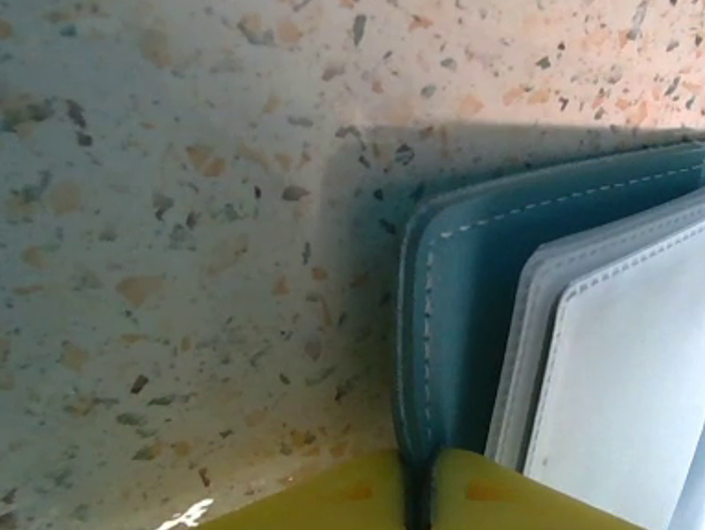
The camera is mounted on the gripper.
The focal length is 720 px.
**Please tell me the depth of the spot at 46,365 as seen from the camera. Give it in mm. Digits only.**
74

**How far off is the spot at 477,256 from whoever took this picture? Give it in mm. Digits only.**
81

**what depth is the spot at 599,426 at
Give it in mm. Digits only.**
92

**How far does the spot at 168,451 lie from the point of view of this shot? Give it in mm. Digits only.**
87

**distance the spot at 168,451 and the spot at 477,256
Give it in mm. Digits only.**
43

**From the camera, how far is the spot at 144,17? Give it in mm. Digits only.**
63

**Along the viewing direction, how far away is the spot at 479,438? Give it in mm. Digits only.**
90

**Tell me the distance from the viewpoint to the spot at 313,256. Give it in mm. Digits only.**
83

